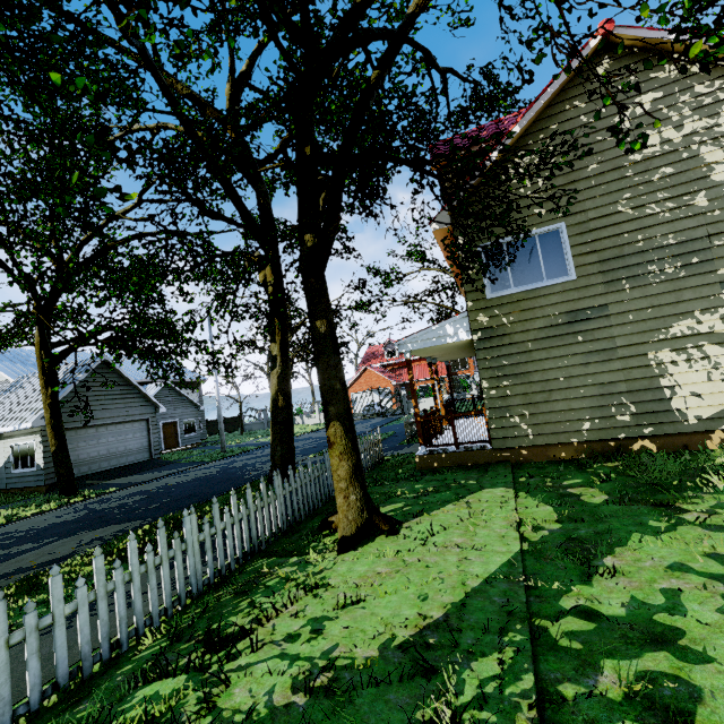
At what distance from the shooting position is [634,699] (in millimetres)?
2305

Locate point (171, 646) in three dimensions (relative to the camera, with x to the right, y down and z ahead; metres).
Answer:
(-1.93, 2.88, 3.67)

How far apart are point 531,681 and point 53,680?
4353 mm

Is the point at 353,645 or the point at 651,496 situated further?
the point at 651,496

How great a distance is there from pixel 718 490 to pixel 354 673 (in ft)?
18.4

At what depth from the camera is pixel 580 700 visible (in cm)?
235

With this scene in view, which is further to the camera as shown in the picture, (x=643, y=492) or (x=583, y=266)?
(x=583, y=266)

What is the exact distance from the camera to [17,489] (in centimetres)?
1734

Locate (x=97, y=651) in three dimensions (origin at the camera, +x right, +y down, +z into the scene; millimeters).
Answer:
(-2820, 3086, 3865)

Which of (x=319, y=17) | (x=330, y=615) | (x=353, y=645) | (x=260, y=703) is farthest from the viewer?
(x=319, y=17)

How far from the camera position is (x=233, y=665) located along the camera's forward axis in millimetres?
3178

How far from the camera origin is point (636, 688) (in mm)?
2361

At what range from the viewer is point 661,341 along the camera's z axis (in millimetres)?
7832

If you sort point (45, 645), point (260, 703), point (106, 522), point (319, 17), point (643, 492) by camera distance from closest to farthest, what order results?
point (260, 703) < point (45, 645) < point (643, 492) < point (319, 17) < point (106, 522)

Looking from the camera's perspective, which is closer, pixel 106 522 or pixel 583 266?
pixel 583 266

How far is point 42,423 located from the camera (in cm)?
1666

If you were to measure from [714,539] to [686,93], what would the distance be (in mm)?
9156

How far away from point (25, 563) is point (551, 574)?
32.3 feet

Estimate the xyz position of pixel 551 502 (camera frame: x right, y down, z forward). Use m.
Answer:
(3.03, 2.25, 5.79)

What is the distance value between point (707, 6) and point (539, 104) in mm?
6090

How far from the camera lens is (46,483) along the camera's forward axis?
16656 mm

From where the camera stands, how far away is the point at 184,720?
8.79 ft

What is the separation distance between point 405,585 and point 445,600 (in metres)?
0.54
